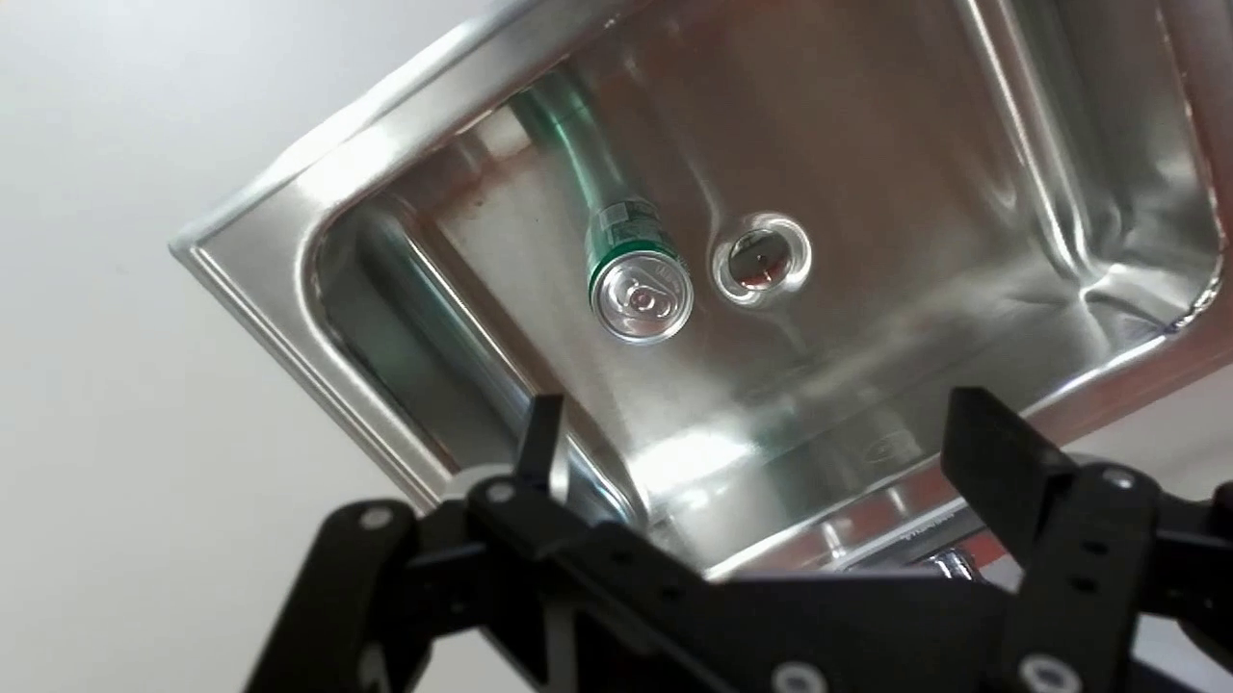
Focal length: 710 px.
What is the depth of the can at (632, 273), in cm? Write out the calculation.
Actual size ≈ 5.0 cm
Edges: (590, 295), (676, 252)
Size in the image = √((676 − 590)² + (295 − 252)²) = 96 px
Distance from the camera = focal length × actual size ÷ size in the image = 710 × 5.0 ÷ 96 = 37.0 cm
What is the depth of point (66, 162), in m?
0.334
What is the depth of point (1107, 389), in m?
0.427
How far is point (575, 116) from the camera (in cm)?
42.1
